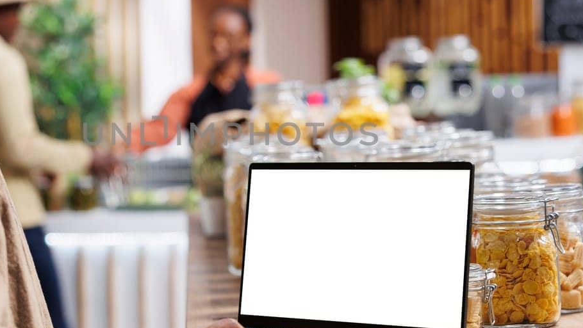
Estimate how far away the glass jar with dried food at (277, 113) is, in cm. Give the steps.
Edge pixels: (281, 81), (282, 142)
Real size ≈ 12.2 cm
Size in the image = √((282 − 281)² + (142 − 81)²) = 61 px
Focal length ≈ 1130 px
Depth = focal length × real size / size in the image = 1130 × 12.2 / 61 = 226.0 cm
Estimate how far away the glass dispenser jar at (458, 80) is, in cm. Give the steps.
Edge pixels: (455, 34), (455, 115)
Real size ≈ 32.4 cm
Size in the image = 115 − 34 = 81 px
Depth = focal length × real size / size in the image = 1130 × 32.4 / 81 = 452.0 cm
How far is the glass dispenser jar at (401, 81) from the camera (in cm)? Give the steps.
Edge pixels: (417, 36), (414, 116)
Real size ≈ 33.0 cm
Size in the image = √((417 − 414)² + (116 − 36)²) = 80 px
Depth = focal length × real size / size in the image = 1130 × 33.0 / 80 = 466.1 cm
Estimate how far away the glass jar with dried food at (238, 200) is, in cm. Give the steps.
Edge pixels: (240, 141), (232, 274)
Real size ≈ 22.7 cm
Size in the image = √((240 − 232)² + (274 − 141)²) = 133 px
Depth = focal length × real size / size in the image = 1130 × 22.7 / 133 = 192.9 cm
